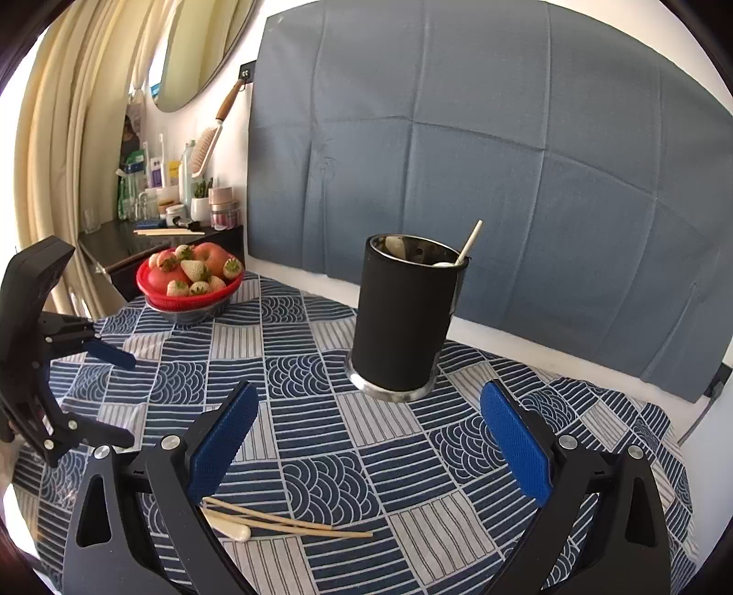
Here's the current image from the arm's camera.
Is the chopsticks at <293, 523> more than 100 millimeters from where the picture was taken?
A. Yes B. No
A. Yes
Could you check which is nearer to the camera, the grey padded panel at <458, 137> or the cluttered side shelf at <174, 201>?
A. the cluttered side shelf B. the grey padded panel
B. the grey padded panel
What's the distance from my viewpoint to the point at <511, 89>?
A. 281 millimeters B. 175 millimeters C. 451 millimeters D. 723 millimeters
A. 281 millimeters
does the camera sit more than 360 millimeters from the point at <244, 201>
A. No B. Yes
B. Yes
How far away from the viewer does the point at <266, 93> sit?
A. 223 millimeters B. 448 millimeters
B. 448 millimeters
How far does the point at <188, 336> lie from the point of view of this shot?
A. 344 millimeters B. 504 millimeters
A. 344 millimeters
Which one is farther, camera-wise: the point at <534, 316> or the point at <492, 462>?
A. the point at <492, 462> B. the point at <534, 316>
B. the point at <534, 316>
